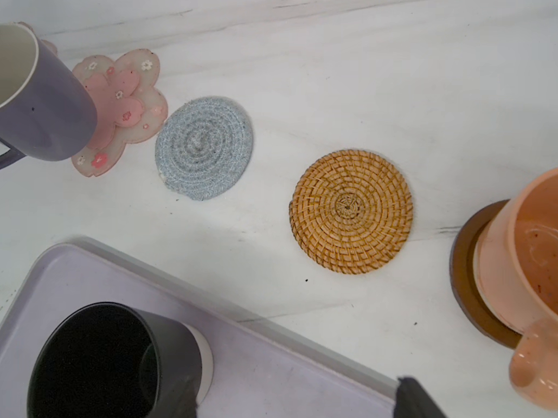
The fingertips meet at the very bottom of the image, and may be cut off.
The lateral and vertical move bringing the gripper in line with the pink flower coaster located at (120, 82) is 20.8 cm to the left and 1.0 cm up.
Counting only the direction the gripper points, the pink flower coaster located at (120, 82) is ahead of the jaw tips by 37.6 cm.
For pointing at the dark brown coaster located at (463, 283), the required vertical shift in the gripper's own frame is down.
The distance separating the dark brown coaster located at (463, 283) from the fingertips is 22.9 cm.
